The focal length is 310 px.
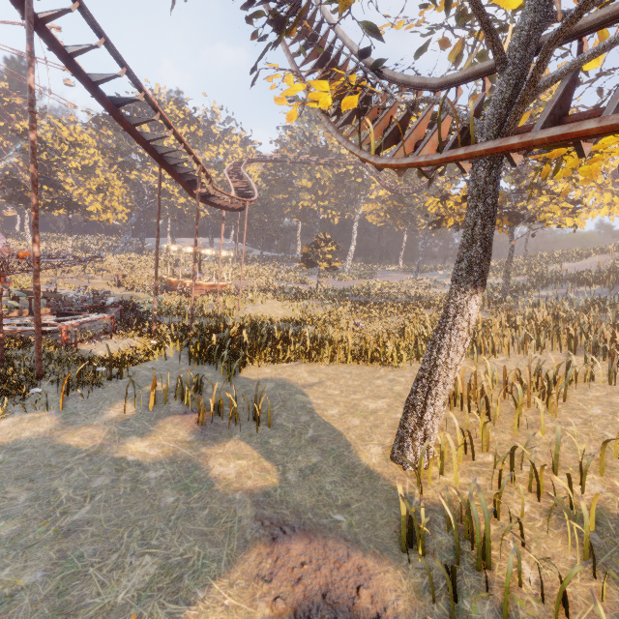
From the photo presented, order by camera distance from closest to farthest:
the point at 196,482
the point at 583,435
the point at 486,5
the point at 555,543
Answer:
the point at 555,543
the point at 196,482
the point at 583,435
the point at 486,5

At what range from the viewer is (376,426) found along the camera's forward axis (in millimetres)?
8570

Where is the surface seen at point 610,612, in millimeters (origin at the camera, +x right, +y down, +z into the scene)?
(3730, 3754, 3832)

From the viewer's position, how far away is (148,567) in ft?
14.9

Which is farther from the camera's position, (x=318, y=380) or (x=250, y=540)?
(x=318, y=380)

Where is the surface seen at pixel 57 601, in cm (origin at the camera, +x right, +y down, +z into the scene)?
(-326, 377, 400)

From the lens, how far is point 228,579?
447 cm

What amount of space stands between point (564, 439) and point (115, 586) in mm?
9279

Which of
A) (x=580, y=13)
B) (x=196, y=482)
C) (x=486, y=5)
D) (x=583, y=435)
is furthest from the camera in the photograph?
(x=486, y=5)

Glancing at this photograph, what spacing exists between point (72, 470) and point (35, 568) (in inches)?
87.0

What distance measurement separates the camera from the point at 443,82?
7.08 m

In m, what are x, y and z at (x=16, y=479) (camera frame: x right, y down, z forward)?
(-5.60, 3.25, 5.92)

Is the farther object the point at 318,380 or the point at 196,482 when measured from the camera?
the point at 318,380

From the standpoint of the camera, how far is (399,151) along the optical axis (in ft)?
27.0

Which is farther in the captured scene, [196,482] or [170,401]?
[170,401]

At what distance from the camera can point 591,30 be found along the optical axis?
15.4ft

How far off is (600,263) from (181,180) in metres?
41.9

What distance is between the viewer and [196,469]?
676cm

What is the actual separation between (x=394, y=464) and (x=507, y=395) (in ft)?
17.4

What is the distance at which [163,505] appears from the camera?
18.7ft

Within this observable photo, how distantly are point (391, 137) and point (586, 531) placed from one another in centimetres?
936

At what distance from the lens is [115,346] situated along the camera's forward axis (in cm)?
1606

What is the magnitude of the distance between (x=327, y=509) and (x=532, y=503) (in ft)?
12.2
